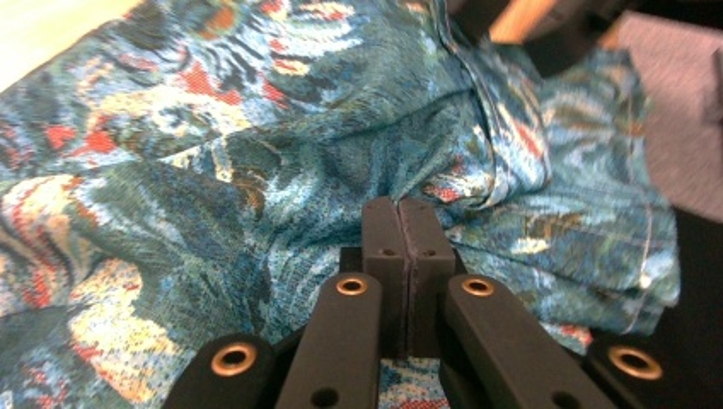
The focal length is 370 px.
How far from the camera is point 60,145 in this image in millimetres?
139

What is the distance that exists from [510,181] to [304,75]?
0.09 metres

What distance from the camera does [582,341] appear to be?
0.10m

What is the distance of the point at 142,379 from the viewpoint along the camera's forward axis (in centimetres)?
10.3

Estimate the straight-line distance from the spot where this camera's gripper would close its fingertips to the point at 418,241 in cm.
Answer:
3.0

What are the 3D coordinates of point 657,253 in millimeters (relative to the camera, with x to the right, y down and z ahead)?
(90, 15, 112)

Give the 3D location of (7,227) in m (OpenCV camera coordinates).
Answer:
(-0.114, 0.007, 0.119)

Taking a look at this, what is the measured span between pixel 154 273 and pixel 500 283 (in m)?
0.09

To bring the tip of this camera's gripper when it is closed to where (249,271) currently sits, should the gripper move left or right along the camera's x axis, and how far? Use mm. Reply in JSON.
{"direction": "left", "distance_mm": 40}

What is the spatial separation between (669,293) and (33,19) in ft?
1.02

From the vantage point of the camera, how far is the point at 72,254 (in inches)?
4.72

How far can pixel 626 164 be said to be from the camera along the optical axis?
0.469 ft

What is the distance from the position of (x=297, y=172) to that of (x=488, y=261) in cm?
7.1

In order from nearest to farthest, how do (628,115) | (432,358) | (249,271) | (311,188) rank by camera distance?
(432,358), (249,271), (311,188), (628,115)

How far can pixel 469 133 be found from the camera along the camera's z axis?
14.1cm

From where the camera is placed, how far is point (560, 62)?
0.12 meters

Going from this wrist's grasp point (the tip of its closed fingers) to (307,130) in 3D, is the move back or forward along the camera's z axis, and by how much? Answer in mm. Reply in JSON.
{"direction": "forward", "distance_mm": 23}

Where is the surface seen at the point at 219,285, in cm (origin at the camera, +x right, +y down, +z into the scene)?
(-3.8, 2.2, 9.8)

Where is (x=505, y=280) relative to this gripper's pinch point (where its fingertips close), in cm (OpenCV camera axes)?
(3.2, 1.4, -0.7)

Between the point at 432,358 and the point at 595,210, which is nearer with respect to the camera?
the point at 432,358

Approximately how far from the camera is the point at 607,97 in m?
0.16

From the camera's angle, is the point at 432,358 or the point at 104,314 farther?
the point at 104,314

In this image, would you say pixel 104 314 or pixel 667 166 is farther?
pixel 667 166

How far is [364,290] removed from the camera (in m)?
0.07

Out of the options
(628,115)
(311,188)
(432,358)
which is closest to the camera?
(432,358)

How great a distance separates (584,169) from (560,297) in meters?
0.06

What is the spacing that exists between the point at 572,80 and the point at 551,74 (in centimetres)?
4.6
